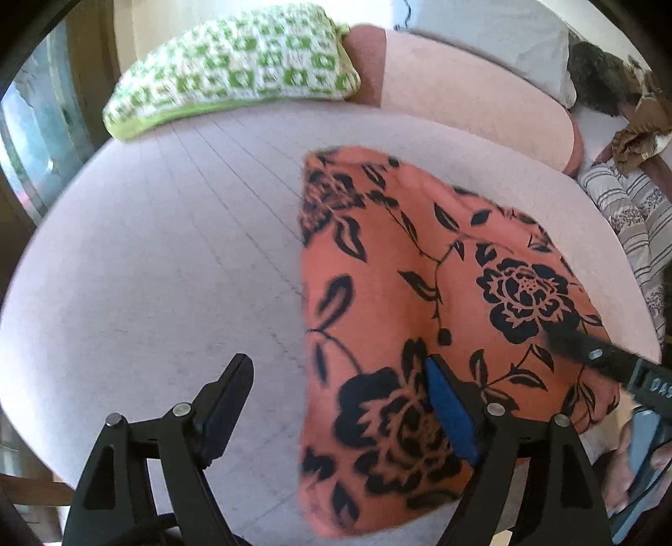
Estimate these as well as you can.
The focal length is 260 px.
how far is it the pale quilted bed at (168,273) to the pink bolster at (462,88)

I get 69.6cm.

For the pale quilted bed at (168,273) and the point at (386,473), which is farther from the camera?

I think the pale quilted bed at (168,273).

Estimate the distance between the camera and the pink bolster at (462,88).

Somewhere near 42.6cm.

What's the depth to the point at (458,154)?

Looks like 37.3cm.

